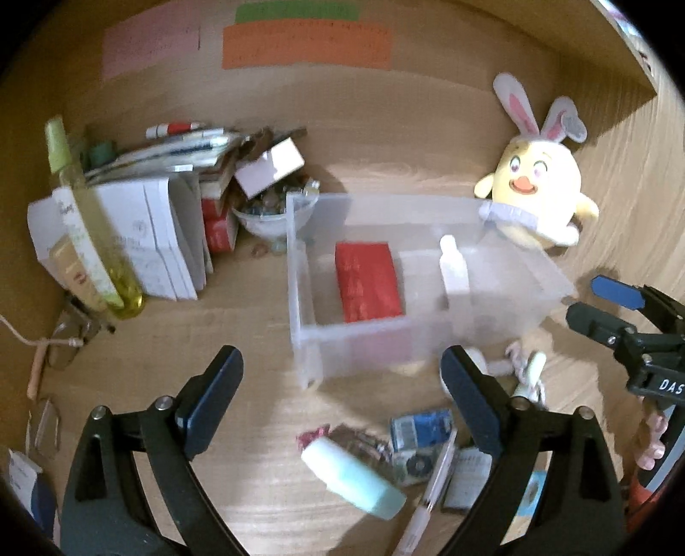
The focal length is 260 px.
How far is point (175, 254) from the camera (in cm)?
20.0
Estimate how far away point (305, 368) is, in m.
0.170
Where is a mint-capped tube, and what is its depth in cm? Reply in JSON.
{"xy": [353, 477], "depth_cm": 12.3}
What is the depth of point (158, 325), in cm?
21.6
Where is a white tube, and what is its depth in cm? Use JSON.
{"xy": [455, 267], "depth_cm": 27.8}
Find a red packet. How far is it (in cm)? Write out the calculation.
Position in the image: (368, 282)
Endpoints: (338, 285), (396, 274)
Size in the image = √((396 - 338)² + (285 - 274)²) = 59 px
Real size ≈ 5.9 cm
Depth = focal length × real size / size in the image = 260 × 5.9 / 59 = 26.0 cm
